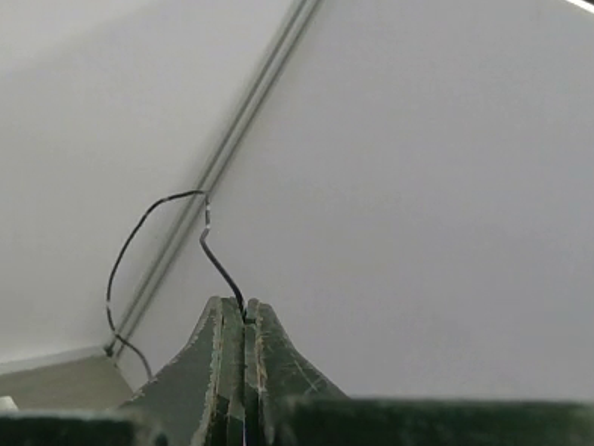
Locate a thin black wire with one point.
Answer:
[160,201]

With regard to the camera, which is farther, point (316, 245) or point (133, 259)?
point (133, 259)

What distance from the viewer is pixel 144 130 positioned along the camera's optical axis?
913 millimetres

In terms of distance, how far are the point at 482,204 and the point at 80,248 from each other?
0.632 metres

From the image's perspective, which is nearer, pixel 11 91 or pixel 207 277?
pixel 11 91

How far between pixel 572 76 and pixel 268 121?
465mm

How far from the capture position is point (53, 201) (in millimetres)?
865

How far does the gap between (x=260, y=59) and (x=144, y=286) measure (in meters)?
0.485

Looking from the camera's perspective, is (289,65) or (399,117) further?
(289,65)

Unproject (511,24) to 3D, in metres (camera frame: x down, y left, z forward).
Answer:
(-0.259, -0.280, 0.803)

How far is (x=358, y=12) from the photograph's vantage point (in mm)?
927

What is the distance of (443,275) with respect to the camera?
845 mm

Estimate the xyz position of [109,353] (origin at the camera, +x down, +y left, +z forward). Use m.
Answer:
(0.267, 0.385, 1.186)

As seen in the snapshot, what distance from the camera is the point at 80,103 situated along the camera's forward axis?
2.615 feet

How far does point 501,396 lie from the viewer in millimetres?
797

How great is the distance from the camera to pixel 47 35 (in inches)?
27.77

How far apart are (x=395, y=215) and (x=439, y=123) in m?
0.144

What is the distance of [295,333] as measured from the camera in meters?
0.976
